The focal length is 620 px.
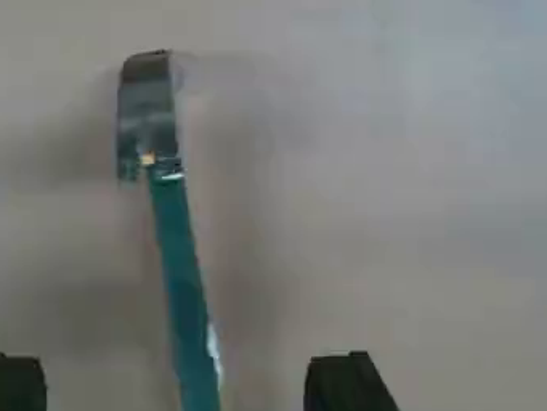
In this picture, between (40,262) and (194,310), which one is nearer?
(194,310)

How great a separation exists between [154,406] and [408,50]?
0.224 m

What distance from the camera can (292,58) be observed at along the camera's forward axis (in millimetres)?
306

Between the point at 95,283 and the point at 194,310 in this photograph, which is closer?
the point at 194,310

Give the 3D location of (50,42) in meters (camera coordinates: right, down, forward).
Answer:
(-0.111, -0.081, 0.297)

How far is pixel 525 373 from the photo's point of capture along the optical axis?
0.338m

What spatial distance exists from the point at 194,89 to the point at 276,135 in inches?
1.85

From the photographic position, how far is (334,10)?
0.995ft

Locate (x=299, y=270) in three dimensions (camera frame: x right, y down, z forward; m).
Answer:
(0.012, 0.033, 0.322)

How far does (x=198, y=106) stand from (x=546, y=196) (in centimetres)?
18.0

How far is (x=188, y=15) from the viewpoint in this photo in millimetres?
299

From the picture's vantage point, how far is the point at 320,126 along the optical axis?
0.311 meters

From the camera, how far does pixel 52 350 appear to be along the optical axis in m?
0.321

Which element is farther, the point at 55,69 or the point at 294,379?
the point at 294,379

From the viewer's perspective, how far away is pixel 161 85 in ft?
0.762

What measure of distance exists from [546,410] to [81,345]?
245 mm

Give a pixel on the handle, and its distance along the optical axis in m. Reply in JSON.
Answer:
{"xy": [183, 309], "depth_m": 0.284}

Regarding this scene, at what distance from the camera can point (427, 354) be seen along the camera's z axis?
33.3 cm
